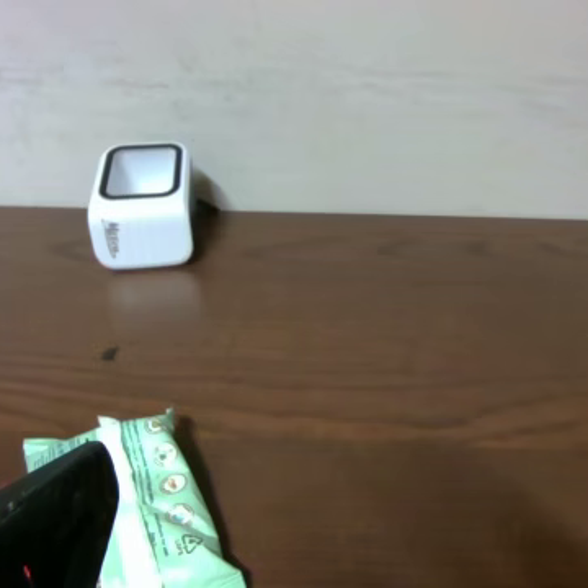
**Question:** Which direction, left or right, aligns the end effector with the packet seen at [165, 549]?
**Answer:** Left.

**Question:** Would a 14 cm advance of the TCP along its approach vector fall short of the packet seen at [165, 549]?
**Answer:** No.

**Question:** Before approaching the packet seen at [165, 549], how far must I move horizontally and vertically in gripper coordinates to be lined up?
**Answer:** Left 9.2 cm; down 12.9 cm.

